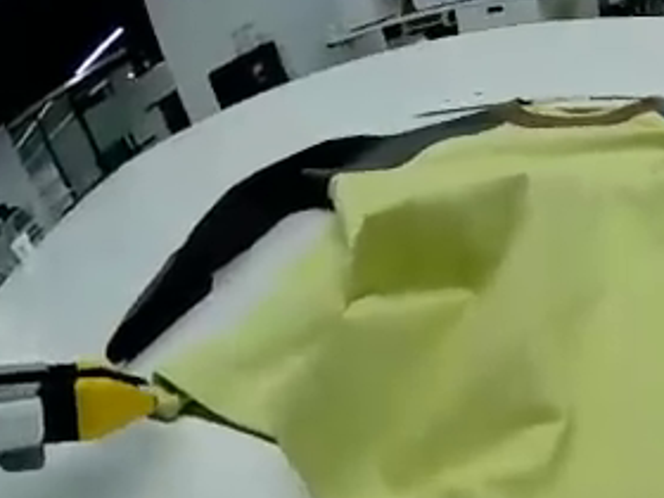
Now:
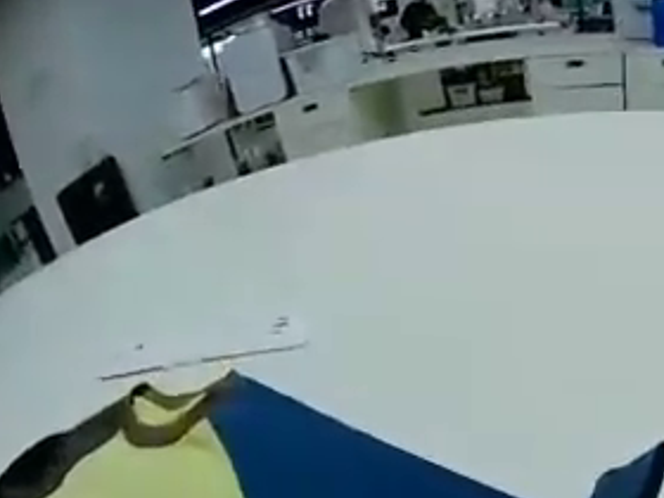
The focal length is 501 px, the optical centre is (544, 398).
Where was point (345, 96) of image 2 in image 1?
[532, 1]
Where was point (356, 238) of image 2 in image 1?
out of view
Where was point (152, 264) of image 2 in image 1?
[417, 71]
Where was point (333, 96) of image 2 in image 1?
[519, 0]
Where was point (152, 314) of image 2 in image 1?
[458, 87]
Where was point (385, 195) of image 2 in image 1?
out of view
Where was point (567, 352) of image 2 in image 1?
out of view
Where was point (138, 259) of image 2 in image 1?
[388, 72]
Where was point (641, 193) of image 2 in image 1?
out of view
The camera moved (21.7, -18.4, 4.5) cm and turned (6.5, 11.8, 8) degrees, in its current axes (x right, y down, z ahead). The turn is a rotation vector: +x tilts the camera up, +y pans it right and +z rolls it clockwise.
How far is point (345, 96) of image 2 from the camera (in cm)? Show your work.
Match in image 1: (532, 1)
Lens distortion: too large to triangulate
Depth by eye ≈ 172.4 cm
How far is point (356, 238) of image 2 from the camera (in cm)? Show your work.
Match in image 1: out of view, so can't triangulate
Depth by eye ≈ 49.9 cm
